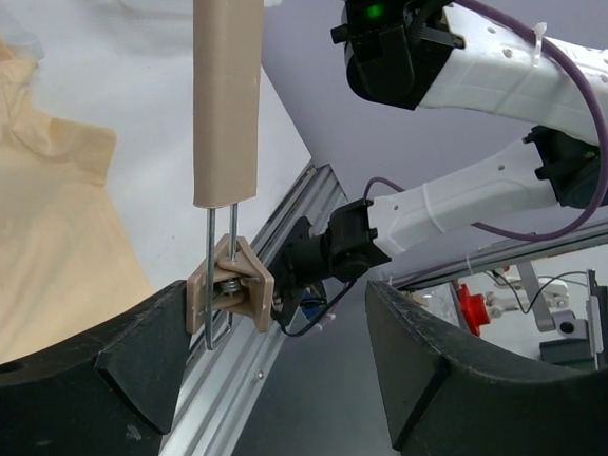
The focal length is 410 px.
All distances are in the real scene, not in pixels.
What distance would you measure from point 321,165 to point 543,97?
52.7cm

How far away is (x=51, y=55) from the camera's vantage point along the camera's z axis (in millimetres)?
365

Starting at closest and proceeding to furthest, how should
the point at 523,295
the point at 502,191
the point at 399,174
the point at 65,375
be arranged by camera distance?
the point at 65,375
the point at 502,191
the point at 399,174
the point at 523,295

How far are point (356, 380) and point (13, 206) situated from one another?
542 mm

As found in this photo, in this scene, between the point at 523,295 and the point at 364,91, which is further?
the point at 523,295

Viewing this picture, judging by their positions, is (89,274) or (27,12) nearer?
(89,274)

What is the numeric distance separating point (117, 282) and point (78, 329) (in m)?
0.053

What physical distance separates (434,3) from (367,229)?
0.282 m

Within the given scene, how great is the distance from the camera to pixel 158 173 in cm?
43.4

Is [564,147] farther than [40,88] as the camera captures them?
Yes

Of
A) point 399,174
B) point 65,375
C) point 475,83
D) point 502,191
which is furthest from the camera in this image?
point 399,174

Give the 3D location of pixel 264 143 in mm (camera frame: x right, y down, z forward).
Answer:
(-62, -132, 650)

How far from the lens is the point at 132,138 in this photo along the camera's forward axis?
0.417m

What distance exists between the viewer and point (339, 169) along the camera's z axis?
0.833 meters

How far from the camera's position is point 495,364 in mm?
70

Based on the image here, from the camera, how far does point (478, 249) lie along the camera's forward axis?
835 mm

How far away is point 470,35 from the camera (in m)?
0.293

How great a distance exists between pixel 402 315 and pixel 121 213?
336mm

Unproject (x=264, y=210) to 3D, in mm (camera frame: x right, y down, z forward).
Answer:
(-56, -24, 587)

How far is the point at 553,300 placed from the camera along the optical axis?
0.875m

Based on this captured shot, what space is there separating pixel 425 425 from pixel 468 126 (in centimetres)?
72.2

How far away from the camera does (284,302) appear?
0.542 metres

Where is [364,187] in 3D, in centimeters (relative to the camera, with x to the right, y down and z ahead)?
(12.2, -8.1, 83.9)
